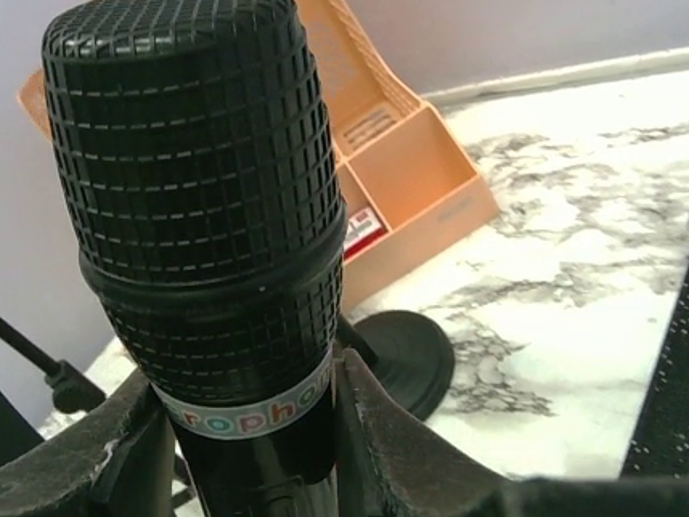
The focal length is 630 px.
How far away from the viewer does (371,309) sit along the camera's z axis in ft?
1.644

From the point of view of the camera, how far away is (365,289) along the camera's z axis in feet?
1.708

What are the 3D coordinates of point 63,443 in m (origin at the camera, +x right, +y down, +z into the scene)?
(-0.041, 0.027, 0.087)

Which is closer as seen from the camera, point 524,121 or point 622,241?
point 622,241

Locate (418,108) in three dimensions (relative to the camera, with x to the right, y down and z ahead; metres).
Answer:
(0.062, -0.128, 0.552)

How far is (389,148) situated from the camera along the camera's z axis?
0.550 meters

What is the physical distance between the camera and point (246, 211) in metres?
0.087

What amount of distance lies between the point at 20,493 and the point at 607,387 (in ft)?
1.127

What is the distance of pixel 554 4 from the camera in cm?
60.0

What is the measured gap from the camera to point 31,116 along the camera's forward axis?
721mm

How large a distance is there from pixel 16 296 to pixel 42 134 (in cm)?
19.8

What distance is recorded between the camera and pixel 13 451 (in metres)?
0.188

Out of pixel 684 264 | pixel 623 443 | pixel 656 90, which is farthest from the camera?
pixel 656 90

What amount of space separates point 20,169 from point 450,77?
0.510m

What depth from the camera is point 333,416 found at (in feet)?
0.410

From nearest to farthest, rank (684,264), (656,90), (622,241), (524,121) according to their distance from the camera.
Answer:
(684,264), (622,241), (656,90), (524,121)

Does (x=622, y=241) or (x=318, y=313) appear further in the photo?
(x=622, y=241)

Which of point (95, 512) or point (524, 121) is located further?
point (524, 121)

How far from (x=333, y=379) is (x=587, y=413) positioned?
270 millimetres

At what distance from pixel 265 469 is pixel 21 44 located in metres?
0.756

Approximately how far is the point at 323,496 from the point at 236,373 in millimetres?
45

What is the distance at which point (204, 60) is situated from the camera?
77mm

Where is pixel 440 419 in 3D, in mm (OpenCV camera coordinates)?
(60, 101, 397)
